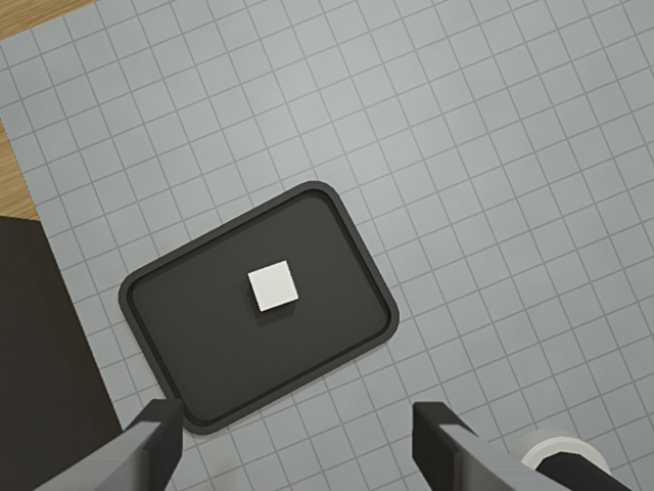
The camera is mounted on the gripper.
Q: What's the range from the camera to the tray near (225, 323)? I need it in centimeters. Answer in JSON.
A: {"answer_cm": 34.1}
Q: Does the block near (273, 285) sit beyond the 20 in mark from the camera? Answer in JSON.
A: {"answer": false}
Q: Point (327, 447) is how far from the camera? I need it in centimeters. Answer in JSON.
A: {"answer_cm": 35.1}
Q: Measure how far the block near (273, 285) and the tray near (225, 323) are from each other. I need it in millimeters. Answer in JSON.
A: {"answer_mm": 71}
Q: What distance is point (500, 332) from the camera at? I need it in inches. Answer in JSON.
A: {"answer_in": 14.6}
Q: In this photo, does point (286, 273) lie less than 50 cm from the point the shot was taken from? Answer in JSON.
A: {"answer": true}
